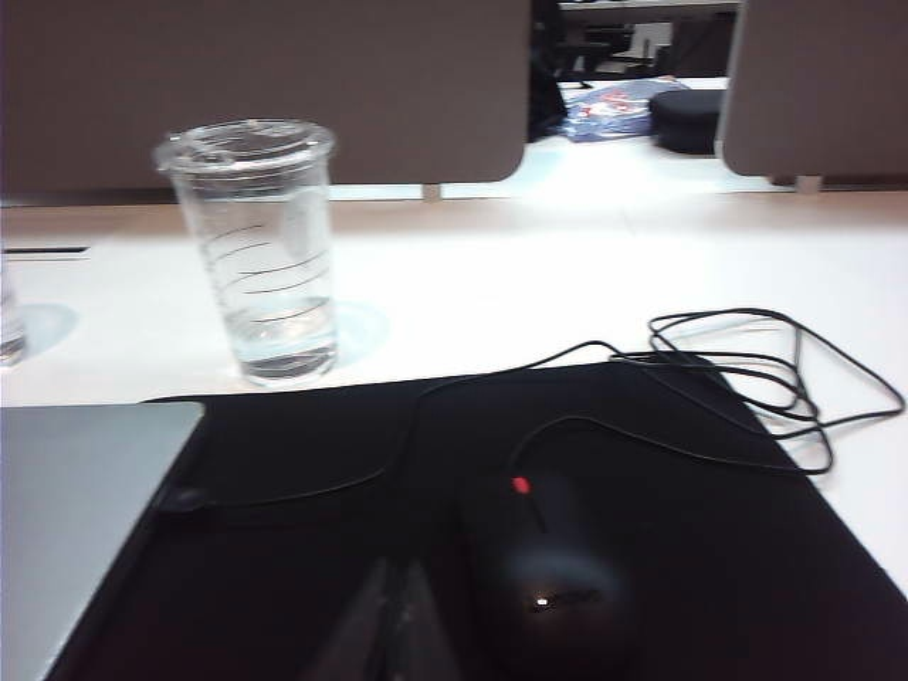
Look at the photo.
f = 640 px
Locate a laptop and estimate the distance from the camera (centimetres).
column 73, row 525, 27.7 cm

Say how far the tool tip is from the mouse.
15.1 cm

